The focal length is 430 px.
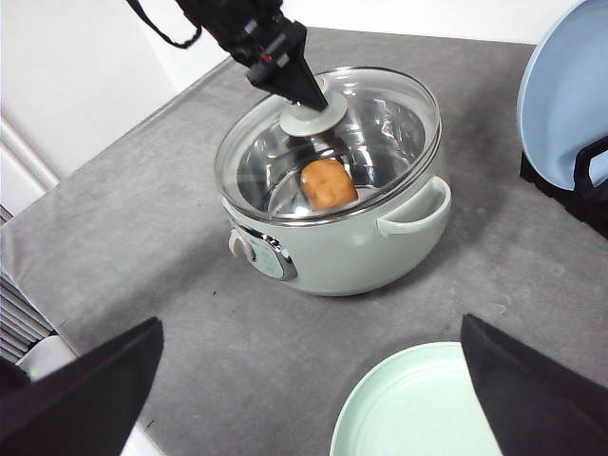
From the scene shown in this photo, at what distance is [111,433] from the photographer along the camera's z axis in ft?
0.29

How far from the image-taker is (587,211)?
452mm

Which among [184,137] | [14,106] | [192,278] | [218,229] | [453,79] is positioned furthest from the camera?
[14,106]

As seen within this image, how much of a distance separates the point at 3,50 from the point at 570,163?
4.610ft

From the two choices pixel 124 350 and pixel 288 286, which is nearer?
pixel 124 350

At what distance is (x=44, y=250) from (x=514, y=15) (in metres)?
0.84

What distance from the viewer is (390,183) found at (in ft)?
1.27

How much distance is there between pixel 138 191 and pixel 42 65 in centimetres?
84.6

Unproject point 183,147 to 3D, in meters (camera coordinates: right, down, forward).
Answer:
(-0.233, -0.143, 0.781)

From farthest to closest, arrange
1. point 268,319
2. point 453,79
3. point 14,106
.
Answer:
point 14,106 > point 453,79 > point 268,319

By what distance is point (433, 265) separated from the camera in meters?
0.48

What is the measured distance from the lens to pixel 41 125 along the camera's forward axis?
52.29 inches

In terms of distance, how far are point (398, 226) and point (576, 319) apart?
0.19 m

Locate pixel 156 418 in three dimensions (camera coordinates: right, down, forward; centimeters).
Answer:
(-16.0, 19.6, 44.2)

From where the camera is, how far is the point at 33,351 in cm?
54.6

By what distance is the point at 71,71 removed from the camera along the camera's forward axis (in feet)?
4.37

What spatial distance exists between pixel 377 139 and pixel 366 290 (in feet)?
0.61

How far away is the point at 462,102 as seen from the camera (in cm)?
65.7

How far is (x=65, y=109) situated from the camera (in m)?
1.36

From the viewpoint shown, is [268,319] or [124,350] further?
[268,319]

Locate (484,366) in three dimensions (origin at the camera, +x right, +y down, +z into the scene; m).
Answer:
(0.039, 0.032, 0.099)

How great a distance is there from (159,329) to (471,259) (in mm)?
419

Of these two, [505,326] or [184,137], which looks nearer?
[505,326]
